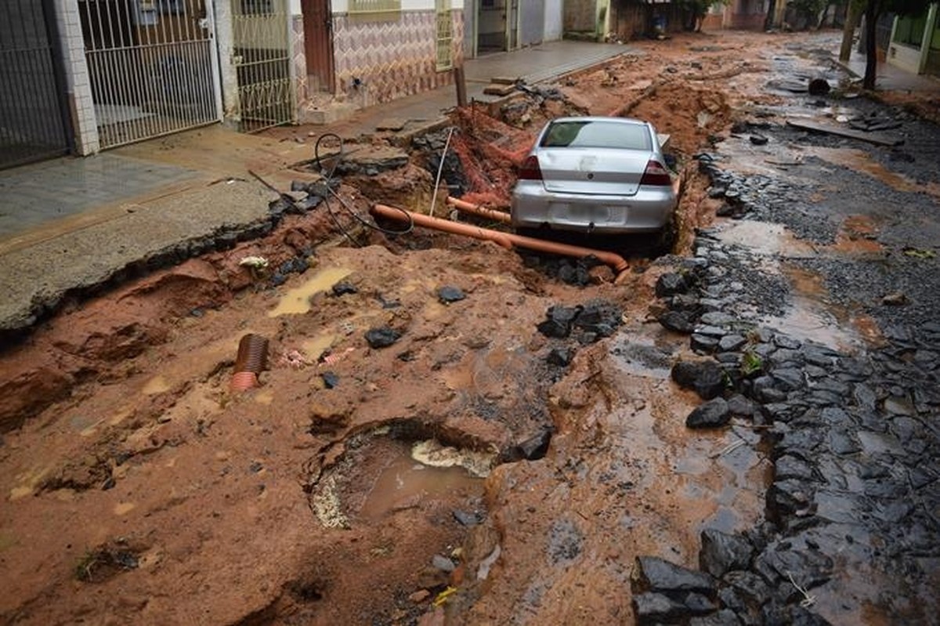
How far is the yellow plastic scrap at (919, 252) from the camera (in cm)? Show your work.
Opposite edges: (901, 250), (936, 255)
Physical size ≈ 35.7 cm
Apparent size = √((936 − 901)² + (255 − 250)²) = 35 px
Focal length ≈ 740 px
Distance from the camera = focal length × physical size / apparent size = 740 × 35.7 / 35 = 754.8 cm
